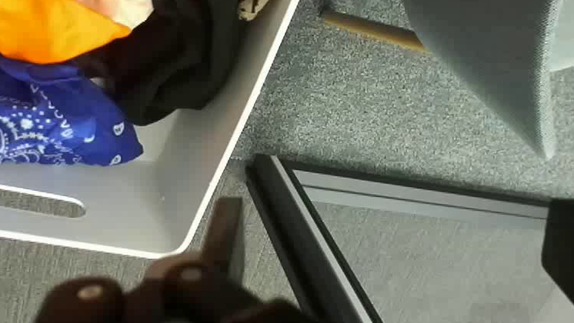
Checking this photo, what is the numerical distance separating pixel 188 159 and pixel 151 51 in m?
0.118

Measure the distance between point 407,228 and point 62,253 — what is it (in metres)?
1.036

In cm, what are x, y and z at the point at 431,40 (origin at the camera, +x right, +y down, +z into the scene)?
(21.6, -18.2, 83.8)

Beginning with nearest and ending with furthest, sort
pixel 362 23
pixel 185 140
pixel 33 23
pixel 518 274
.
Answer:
1. pixel 33 23
2. pixel 185 140
3. pixel 362 23
4. pixel 518 274

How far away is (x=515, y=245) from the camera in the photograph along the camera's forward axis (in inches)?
79.99

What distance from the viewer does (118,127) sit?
585 millimetres

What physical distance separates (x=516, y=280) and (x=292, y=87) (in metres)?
1.263

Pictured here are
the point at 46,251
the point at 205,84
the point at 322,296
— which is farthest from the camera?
the point at 46,251

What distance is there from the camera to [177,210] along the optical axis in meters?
0.592

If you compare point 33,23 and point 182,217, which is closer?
point 33,23

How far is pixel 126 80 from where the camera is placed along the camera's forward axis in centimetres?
56.5

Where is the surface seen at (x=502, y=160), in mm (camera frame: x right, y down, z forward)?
(691, -5, 1812)

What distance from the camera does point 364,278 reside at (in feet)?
6.233

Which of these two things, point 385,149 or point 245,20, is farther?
point 385,149

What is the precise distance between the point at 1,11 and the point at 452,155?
4.922ft

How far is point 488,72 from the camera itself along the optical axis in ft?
2.252

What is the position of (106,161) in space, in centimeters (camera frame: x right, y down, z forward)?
(-19.0, 0.0, 59.5)

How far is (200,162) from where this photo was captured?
564 millimetres

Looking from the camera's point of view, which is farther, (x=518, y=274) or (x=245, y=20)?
(x=518, y=274)

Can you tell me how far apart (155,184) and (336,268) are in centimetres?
58.0

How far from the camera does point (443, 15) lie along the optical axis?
0.761 meters

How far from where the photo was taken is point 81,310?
0.103 meters
